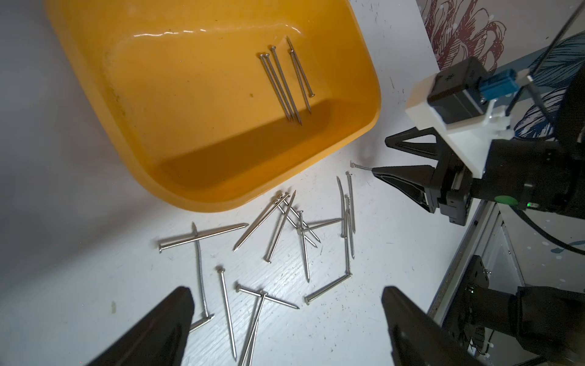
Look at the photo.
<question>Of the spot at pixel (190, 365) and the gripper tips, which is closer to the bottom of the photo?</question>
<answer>the spot at pixel (190, 365)</answer>
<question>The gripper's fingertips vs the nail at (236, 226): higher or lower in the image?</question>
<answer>lower</answer>
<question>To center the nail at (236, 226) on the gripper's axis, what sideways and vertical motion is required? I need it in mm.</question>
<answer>49 mm to the left and 35 mm down</answer>
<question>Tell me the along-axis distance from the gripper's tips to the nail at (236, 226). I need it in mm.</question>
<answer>89 mm</answer>
